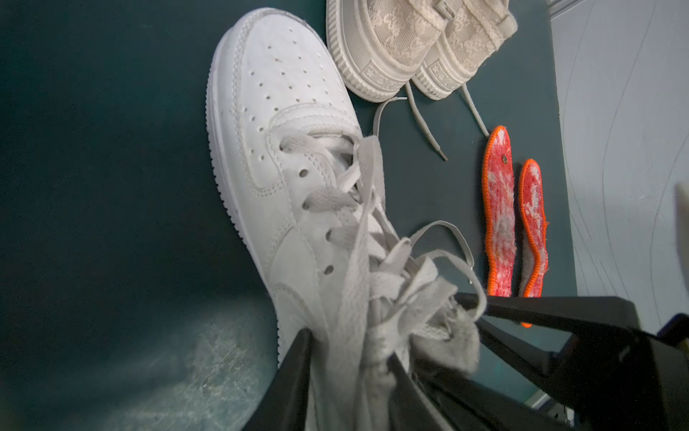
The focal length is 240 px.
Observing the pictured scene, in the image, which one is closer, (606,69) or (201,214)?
(201,214)

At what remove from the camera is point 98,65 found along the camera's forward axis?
0.395ft

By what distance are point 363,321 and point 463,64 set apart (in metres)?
0.24

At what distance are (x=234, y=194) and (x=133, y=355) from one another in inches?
3.52

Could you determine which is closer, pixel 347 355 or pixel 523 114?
pixel 347 355

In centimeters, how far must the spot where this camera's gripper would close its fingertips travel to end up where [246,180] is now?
8.1

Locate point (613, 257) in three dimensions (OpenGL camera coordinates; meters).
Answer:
(0.550, -0.089, -0.488)

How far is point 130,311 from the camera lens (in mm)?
120

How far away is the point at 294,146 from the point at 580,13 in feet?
2.51

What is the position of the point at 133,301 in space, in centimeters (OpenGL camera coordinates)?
(-10.5, -4.3, -12.1)

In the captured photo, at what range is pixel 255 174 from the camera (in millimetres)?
114

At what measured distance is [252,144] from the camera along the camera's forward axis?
117 mm

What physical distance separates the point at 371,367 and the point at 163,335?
11.8 centimetres

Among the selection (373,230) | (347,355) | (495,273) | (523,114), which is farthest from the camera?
(523,114)

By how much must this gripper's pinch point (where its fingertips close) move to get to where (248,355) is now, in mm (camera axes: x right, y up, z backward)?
(-57, -32, -52)

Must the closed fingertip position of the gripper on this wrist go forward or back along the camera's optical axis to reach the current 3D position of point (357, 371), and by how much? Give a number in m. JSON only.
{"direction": "back", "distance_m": 0.027}

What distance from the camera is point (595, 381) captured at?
0.12 meters

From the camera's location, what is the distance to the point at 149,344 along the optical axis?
0.12 metres

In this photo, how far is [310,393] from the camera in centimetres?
7.7

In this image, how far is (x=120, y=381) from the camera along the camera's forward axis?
11.5cm

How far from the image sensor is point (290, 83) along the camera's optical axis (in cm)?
13.3

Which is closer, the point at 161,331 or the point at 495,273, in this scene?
the point at 161,331

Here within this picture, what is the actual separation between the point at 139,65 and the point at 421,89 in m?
0.23

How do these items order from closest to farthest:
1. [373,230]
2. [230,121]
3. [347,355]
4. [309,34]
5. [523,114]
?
[347,355] < [373,230] < [230,121] < [309,34] < [523,114]

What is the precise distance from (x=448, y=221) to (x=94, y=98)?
0.947 ft

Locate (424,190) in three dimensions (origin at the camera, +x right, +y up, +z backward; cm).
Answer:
(8.5, 1.9, -24.8)

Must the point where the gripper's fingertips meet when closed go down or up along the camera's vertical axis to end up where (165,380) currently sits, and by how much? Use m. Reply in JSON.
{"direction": "down", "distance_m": 0.032}
